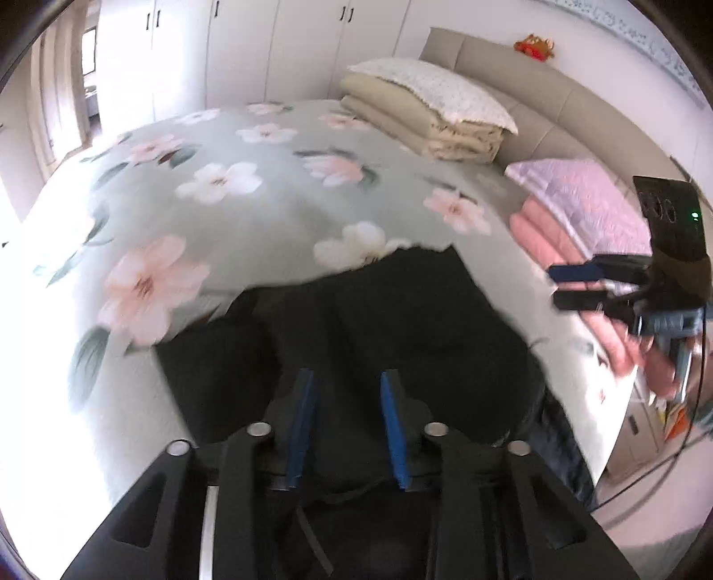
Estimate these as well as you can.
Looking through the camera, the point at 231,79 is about 1253 mm away.
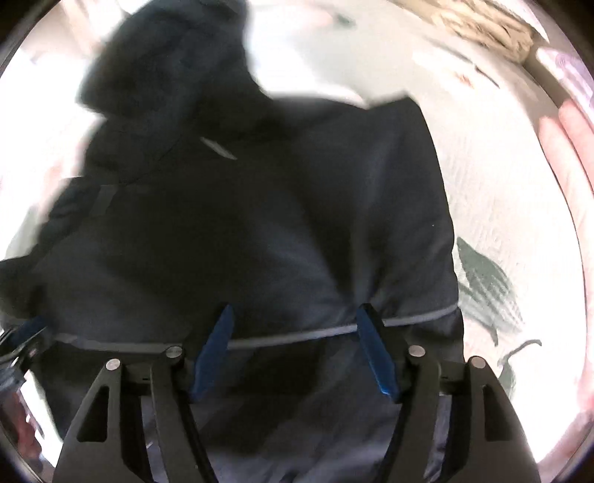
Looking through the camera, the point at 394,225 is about 142 mm away.
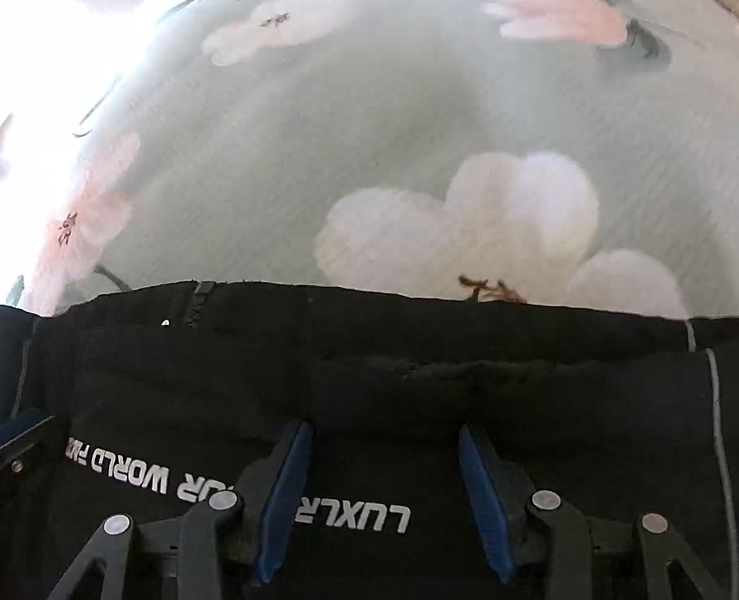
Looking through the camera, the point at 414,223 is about 195 mm away.
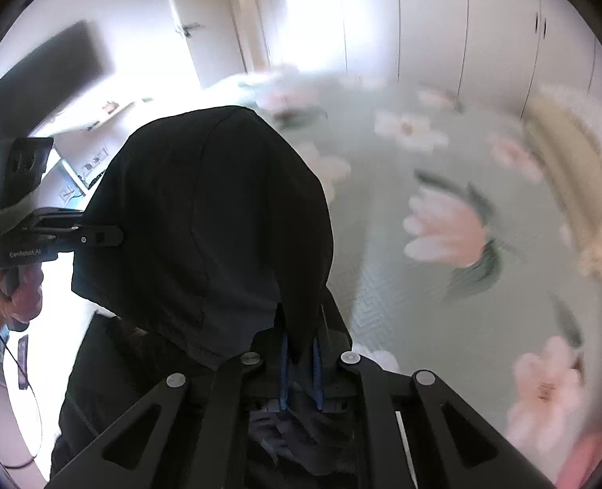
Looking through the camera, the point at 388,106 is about 577 mm away.
